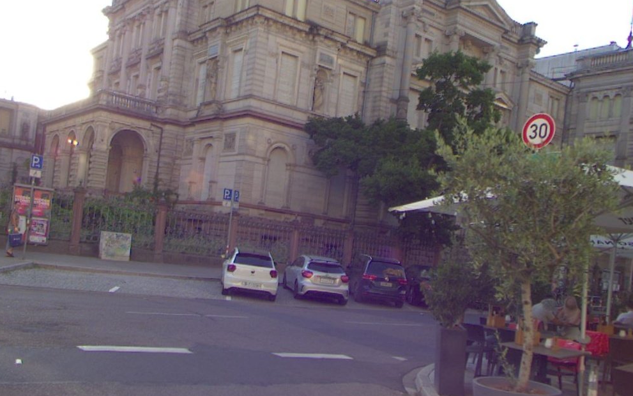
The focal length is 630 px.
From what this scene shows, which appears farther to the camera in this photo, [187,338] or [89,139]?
[89,139]

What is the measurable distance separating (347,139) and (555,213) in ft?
95.1

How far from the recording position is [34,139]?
66813mm

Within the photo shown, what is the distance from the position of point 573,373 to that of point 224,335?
5.50 m

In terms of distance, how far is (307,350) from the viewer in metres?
10.4

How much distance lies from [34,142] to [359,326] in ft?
200

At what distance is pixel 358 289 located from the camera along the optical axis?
22.8 meters

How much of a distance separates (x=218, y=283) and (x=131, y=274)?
3.28 meters

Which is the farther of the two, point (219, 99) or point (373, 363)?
point (219, 99)

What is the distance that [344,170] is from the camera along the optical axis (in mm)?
39357

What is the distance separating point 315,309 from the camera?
20057 millimetres

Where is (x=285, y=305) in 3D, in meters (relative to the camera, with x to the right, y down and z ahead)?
(-1.02, 3.28, 19.92)

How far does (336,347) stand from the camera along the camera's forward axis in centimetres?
1129

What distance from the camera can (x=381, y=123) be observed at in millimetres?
37355

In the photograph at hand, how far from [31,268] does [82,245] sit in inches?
188

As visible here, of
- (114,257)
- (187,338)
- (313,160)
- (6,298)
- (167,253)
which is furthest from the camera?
(313,160)

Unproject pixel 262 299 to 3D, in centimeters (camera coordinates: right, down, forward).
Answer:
(-176, 316, 2010)

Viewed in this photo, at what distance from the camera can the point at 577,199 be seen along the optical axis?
19.6 feet

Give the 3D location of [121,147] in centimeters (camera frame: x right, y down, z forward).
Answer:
(-1331, -334, 4227)

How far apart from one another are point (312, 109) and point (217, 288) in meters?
18.2

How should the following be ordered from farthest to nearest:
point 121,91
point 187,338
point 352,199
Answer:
1. point 121,91
2. point 352,199
3. point 187,338

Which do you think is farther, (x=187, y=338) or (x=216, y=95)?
(x=216, y=95)

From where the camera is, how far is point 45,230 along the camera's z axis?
71.7 ft
